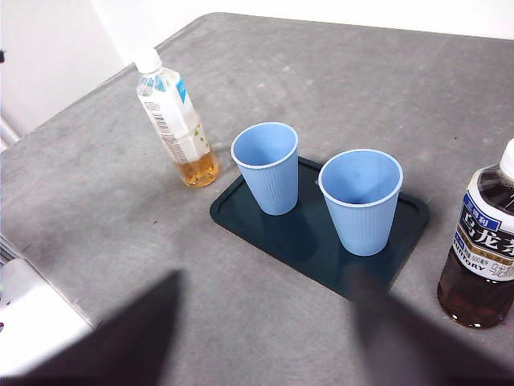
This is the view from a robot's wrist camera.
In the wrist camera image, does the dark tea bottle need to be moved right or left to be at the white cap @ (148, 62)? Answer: Left
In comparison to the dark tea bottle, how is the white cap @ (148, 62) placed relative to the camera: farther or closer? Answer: Farther
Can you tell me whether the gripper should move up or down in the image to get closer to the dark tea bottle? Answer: Down
